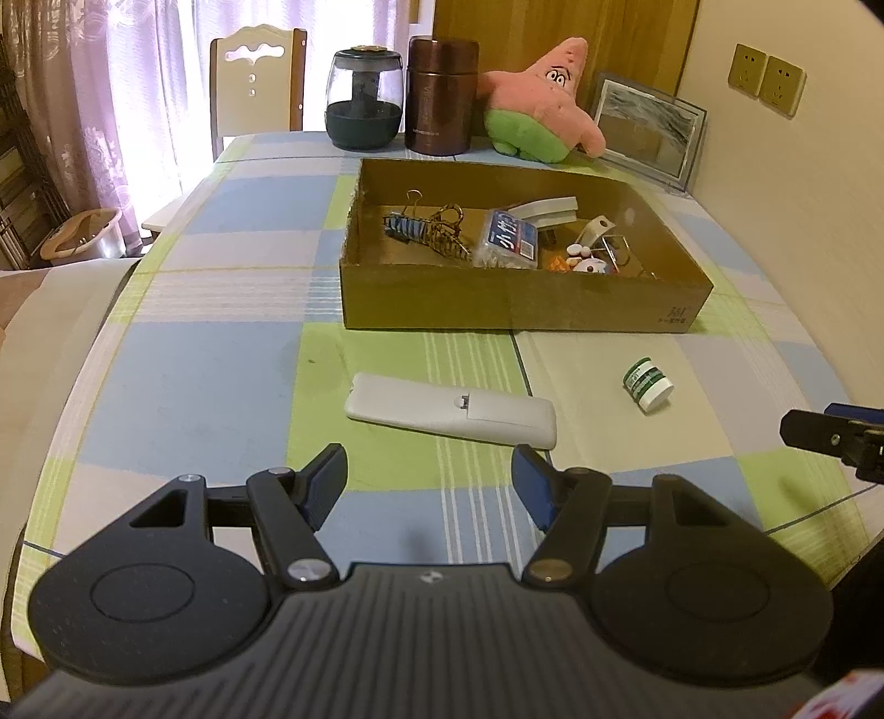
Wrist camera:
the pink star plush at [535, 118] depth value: 55.5 cm
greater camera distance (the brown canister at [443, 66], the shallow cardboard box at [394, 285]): the brown canister
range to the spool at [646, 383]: 28.9 cm
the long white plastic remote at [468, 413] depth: 27.4 cm
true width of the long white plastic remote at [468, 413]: 3.5 cm
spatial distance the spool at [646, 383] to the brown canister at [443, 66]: 52.4 cm
